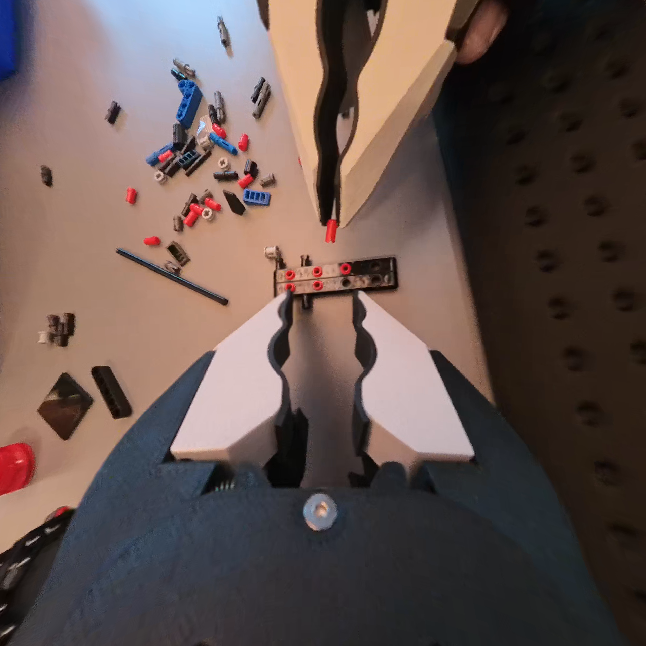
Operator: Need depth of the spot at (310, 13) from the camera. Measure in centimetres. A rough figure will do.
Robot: Its depth is about 8 centimetres.
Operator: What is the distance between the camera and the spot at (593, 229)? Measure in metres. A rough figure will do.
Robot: 0.12 metres from the camera.
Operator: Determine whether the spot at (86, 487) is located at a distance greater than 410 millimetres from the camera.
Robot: Nope.
